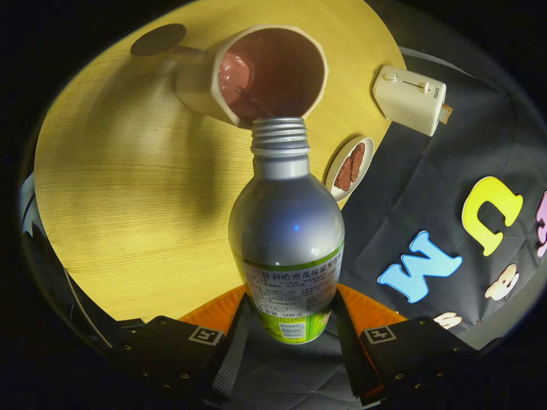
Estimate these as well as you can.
The wooden table located at (x=137, y=188) is how far from the camera? Measure in mm. Leave out the unit. 172
Find out if the cream toaster-like box located at (x=410, y=99) is farther than 100 millimetres from the camera
Return a boolean. True
Guess how far the silver bottle located at (x=286, y=228) is from the lens. Measure in mm. Leave out the unit. 76
distance from camera to the small white plate located at (x=350, y=168)? Measure in mm. Leave out the unit. 435
Has the spot at pixel (x=156, y=225) got more than 100 millimetres of space between it and the camera? Return a boolean. True
i need the depth for the spot at pixel (x=257, y=279)
Measure in mm. Leave out the unit. 88
